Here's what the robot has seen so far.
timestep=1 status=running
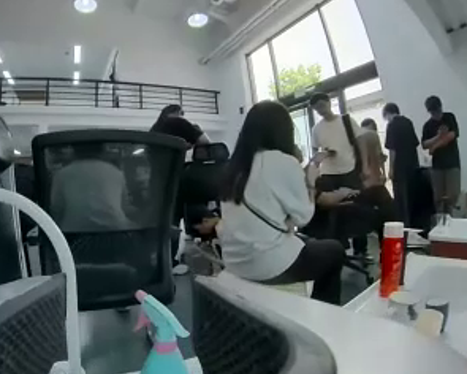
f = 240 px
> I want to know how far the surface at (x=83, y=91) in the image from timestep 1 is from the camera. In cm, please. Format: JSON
{"result_cm": 501}
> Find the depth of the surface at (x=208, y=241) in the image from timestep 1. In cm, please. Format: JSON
{"result_cm": 195}
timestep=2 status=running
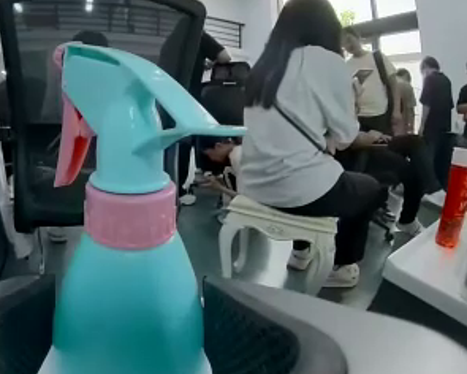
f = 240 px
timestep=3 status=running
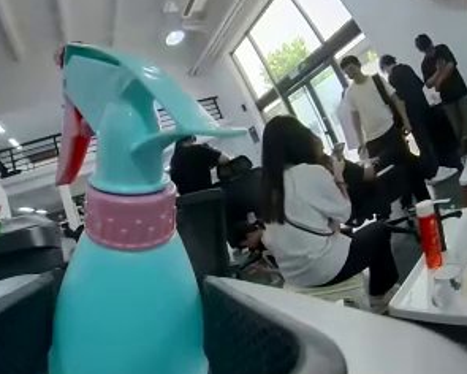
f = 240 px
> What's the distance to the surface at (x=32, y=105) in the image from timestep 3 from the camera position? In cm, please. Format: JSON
{"result_cm": 439}
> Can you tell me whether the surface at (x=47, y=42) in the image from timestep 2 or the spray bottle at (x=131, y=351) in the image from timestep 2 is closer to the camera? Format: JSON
{"result": "spray bottle at (x=131, y=351) in the image from timestep 2"}
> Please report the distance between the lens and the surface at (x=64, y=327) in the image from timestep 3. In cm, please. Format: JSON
{"result_cm": 7}
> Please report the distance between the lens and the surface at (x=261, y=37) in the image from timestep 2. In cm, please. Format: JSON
{"result_cm": 563}
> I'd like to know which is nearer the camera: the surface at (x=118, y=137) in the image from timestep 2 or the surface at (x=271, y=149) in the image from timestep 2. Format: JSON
{"result": "surface at (x=118, y=137) in the image from timestep 2"}
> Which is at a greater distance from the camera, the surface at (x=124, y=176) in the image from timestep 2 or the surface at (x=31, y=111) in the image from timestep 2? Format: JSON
{"result": "surface at (x=31, y=111) in the image from timestep 2"}
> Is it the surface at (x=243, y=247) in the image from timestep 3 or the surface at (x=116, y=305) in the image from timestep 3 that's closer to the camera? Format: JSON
{"result": "surface at (x=116, y=305) in the image from timestep 3"}
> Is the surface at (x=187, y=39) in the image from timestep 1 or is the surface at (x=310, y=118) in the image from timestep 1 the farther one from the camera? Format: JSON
{"result": "surface at (x=187, y=39) in the image from timestep 1"}
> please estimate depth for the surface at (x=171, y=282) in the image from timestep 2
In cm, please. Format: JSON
{"result_cm": 8}
